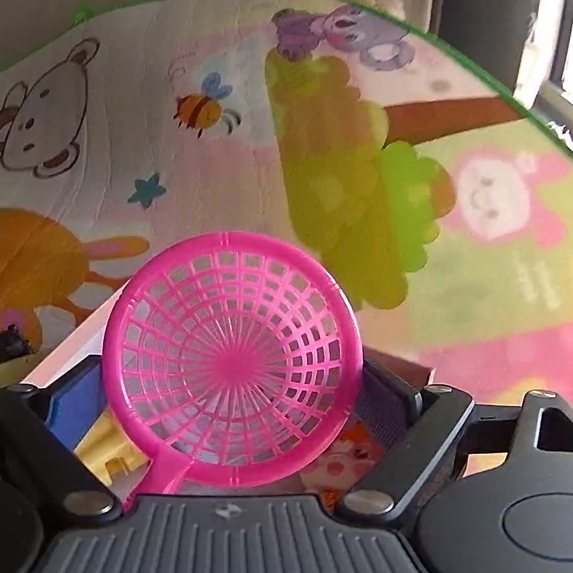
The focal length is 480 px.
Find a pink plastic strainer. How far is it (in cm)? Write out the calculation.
Position in the image: (232, 367)
Opposite edges: (102, 369), (361, 349)
Size in pixels = √((361 - 102)² + (369 - 349)²) = 260 px
Real size ≈ 6.9 cm
Depth = focal length × real size / size in pixels = 480 × 6.9 / 260 = 12.7 cm
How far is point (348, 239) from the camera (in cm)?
39.4
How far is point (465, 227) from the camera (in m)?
0.357
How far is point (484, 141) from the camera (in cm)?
37.1
